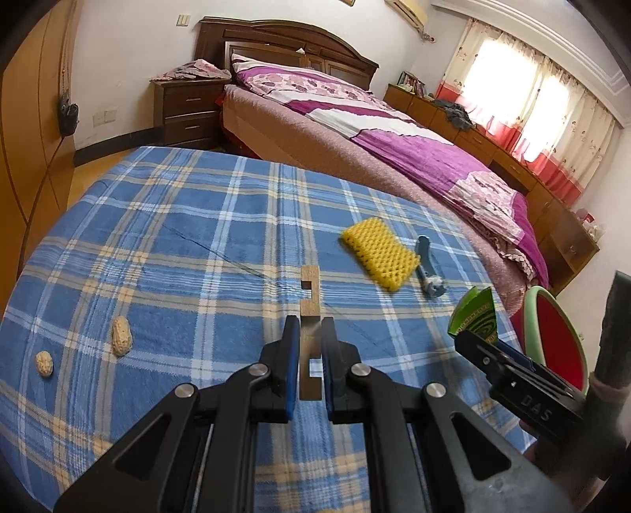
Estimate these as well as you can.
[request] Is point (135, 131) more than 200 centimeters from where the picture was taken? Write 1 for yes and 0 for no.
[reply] 0
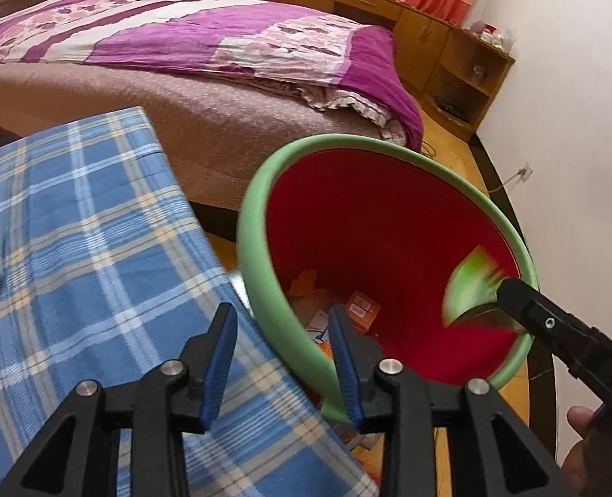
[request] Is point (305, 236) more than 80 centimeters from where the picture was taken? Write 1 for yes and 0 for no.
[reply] 0
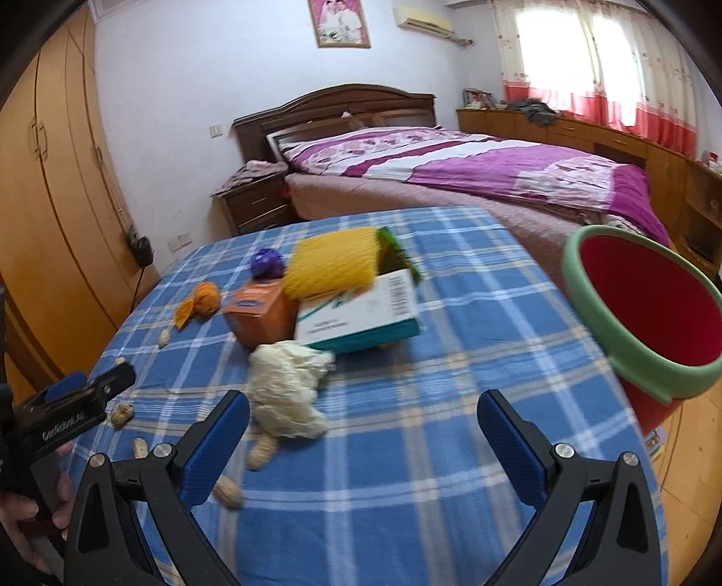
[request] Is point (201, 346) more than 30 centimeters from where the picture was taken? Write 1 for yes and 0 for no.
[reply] 0
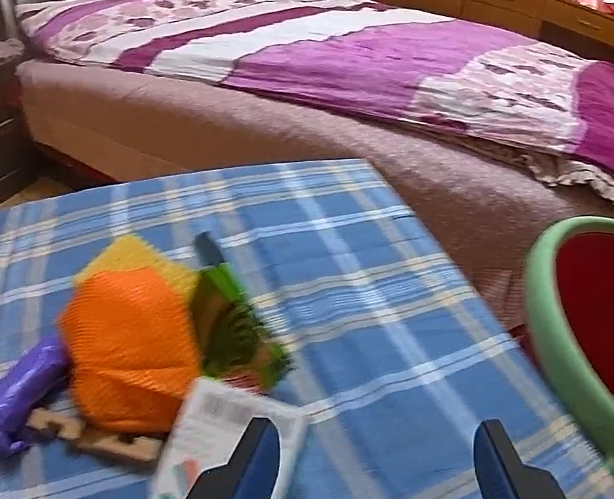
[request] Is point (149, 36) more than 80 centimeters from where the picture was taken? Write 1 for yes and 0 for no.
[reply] 1
